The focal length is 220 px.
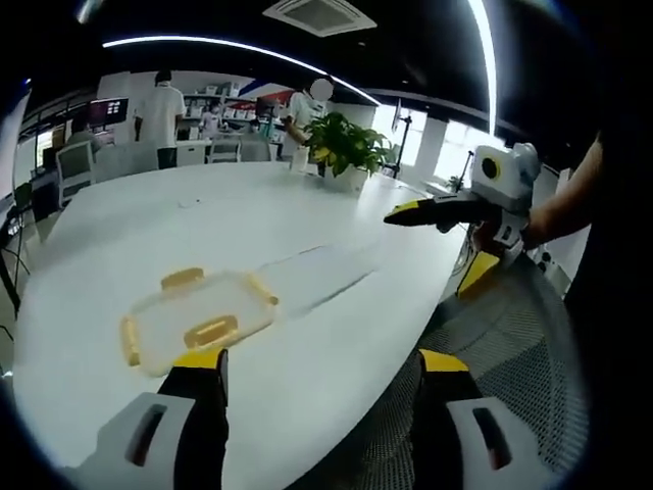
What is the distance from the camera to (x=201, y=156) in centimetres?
247.5

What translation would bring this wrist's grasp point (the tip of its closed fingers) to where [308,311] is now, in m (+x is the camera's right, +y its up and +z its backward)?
(-0.017, -0.025, -0.145)

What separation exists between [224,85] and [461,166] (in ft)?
22.642

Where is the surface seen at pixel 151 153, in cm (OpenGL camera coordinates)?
(-109.4, 62.8, -93.5)

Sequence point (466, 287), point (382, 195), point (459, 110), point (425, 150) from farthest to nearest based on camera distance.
point (425, 150)
point (459, 110)
point (382, 195)
point (466, 287)

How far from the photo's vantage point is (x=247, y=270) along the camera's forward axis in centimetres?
31.5

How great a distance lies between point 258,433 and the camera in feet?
0.415

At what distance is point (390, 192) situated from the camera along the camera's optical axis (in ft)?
3.824

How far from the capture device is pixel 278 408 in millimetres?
152

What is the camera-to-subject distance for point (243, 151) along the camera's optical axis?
240.9 cm

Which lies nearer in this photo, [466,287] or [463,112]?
[466,287]

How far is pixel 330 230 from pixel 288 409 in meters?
0.405

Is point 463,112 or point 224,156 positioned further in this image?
point 463,112

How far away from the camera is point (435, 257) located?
50.5cm

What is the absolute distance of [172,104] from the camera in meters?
1.575

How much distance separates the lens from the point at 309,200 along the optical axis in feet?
2.234

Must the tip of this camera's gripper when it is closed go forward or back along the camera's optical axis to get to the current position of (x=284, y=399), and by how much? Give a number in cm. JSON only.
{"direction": "forward", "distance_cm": 3.8}

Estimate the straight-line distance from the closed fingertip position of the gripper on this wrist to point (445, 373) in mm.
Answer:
77

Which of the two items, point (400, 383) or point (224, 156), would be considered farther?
point (224, 156)

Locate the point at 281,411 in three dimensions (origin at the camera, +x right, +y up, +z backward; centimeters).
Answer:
(-3.8, -14.1, -15.1)

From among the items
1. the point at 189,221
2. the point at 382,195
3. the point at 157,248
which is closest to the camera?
the point at 157,248

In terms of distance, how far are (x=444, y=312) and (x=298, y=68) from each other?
21.446 feet

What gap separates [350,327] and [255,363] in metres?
0.127

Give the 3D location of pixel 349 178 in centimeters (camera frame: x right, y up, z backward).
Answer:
(10.3, 29.7, -82.6)

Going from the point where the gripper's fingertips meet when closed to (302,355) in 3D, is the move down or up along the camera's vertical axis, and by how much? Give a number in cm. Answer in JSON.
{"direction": "down", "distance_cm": 5.9}

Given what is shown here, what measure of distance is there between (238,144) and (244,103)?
346.8 cm

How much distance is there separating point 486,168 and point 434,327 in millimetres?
244
